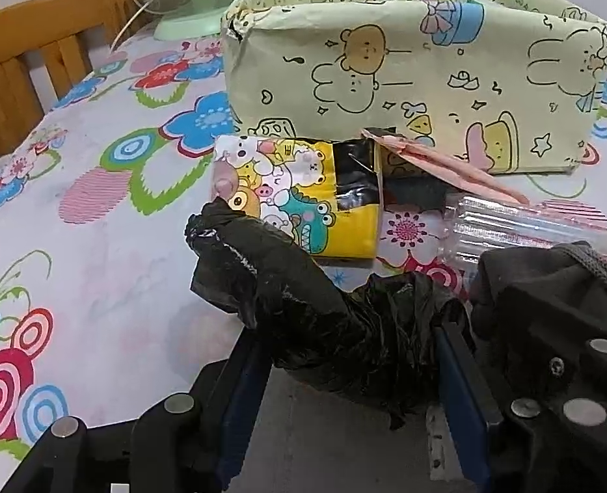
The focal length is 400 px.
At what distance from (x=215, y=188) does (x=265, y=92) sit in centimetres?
4.7

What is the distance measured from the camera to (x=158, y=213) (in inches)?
8.49

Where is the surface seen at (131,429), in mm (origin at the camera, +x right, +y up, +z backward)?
(-38, -40, -75)

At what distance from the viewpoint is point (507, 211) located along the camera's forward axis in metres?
0.157

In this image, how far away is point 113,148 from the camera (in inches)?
10.77

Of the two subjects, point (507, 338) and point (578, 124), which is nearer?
point (507, 338)

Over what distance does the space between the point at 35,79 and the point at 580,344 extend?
919 millimetres

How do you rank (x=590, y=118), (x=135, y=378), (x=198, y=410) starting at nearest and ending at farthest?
(x=198, y=410)
(x=135, y=378)
(x=590, y=118)

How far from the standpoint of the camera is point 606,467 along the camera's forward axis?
0.038 m

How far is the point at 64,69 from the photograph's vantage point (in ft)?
2.018

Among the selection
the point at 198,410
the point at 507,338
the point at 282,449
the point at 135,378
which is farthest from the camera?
the point at 135,378

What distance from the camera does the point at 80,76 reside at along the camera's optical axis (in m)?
0.628

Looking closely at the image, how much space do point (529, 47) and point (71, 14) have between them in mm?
723

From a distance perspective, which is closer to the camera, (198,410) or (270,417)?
(198,410)

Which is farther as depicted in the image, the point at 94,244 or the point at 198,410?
the point at 94,244

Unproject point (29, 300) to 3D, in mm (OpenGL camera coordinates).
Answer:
(-150, -31, -180)

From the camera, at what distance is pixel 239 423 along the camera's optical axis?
84mm

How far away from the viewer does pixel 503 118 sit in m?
0.175

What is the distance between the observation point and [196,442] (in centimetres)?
7.4

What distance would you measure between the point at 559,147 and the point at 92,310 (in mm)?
259

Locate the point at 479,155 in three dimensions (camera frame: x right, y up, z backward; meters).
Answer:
(0.092, 0.048, -0.192)

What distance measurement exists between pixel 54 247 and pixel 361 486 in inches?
8.06
